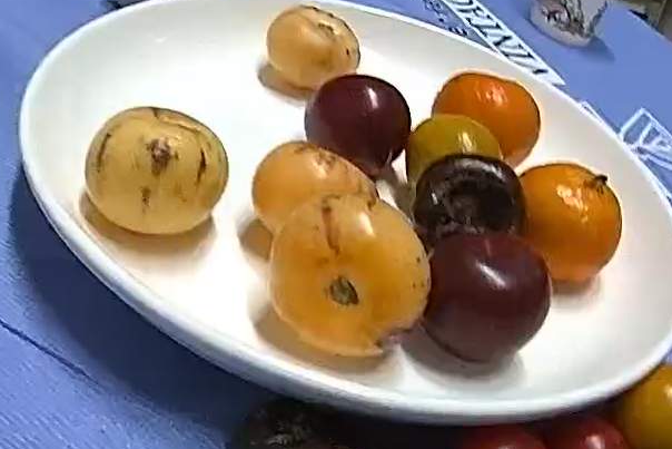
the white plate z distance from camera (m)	0.30
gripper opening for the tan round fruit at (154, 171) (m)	0.04
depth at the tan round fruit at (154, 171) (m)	0.19
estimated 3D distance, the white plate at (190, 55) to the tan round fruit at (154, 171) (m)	0.13
